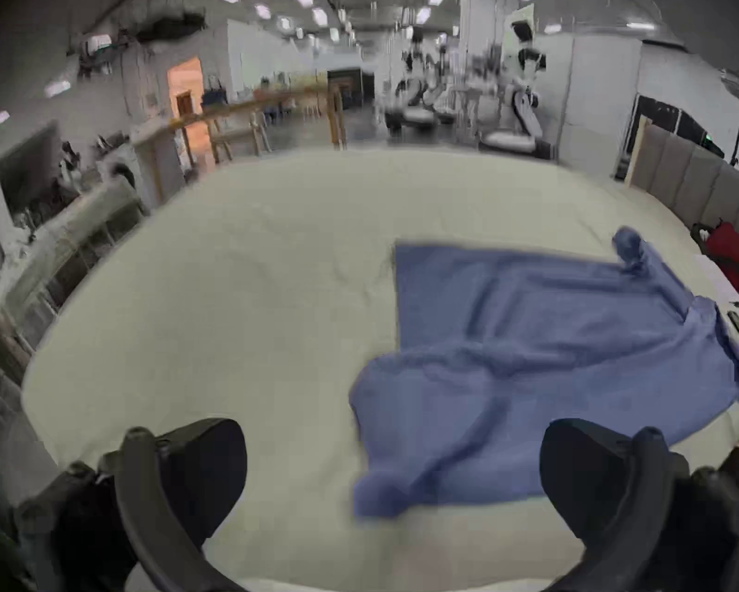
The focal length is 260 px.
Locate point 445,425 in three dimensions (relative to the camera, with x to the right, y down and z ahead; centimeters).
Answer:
(6.2, 10.9, 19.9)

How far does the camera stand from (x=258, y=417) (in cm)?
22.4

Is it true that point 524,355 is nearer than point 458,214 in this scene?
Yes

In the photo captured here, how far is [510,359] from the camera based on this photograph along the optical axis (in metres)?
0.23

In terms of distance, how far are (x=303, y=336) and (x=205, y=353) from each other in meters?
0.13

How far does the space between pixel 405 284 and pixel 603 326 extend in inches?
10.72

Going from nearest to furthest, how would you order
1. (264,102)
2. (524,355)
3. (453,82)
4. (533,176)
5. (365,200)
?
(524,355) → (365,200) → (533,176) → (264,102) → (453,82)

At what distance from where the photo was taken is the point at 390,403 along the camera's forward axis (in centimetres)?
21.9

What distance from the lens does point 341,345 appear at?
281mm

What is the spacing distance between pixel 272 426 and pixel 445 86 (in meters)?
5.21

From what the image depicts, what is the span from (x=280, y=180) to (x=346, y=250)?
473 millimetres

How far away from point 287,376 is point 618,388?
0.35m

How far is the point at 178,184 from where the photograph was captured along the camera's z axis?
199.8 centimetres

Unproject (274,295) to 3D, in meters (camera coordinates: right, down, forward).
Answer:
(-0.129, 0.000, 0.346)

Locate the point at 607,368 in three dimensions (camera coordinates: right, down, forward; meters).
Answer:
(0.261, 0.083, 0.206)

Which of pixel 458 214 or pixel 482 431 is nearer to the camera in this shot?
pixel 482 431

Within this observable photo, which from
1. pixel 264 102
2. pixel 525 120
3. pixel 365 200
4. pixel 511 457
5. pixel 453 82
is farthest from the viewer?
pixel 453 82

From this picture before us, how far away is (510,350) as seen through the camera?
0.780ft

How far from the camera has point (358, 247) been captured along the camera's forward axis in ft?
1.36

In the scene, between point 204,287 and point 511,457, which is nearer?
point 511,457

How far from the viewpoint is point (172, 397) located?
9.41 inches

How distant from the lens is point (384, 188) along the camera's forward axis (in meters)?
0.60

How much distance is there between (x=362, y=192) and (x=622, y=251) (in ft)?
1.94
